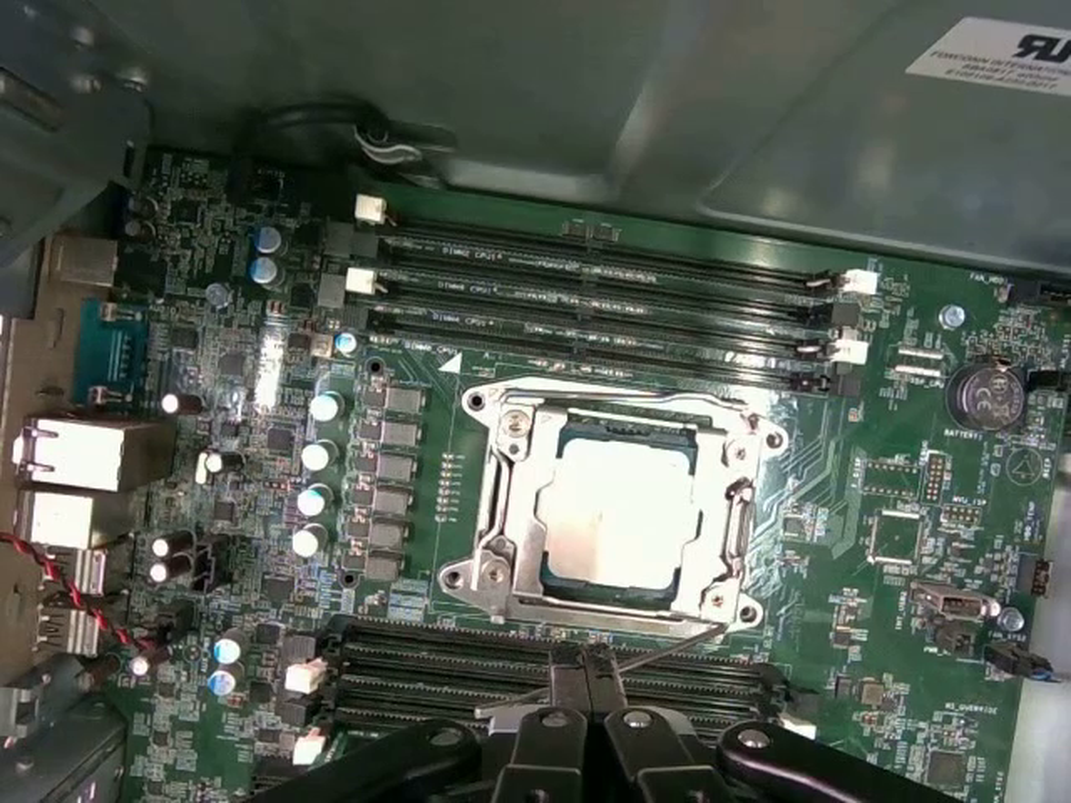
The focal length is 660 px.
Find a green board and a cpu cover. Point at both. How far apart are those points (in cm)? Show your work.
Green board: at (871, 470), depth ≈ 21.1 cm
Cpu cover: at (611, 400), depth ≈ 20.3 cm
Difference across the image ≈ 8.7 cm
Depth difference = 21.1 - 20.3 = 0.8 cm
Total distance = sqrt(difference across the image^2 + depth difference^2) = sqrt(8.7^2 + 0.8^2) = 8.7 cm
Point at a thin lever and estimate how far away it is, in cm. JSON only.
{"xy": [678, 646], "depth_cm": 20.8}
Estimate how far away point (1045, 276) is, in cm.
20.9
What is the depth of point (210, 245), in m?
0.20
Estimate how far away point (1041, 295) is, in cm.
21.0
